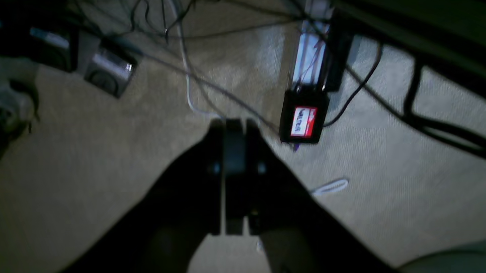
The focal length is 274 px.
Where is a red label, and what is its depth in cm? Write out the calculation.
Position in the image: (304, 122)
Edges: (301, 137), (306, 106)
Size in the image = sqrt((306 - 301)^2 + (137 - 106)^2) = 31 px
Actual size ≈ 7.8 cm
Depth = focal length * actual size / size in the image = 274 * 7.8 / 31 = 68.9 cm
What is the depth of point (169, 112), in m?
0.740
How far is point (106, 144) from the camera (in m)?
0.805
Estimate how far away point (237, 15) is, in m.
0.605
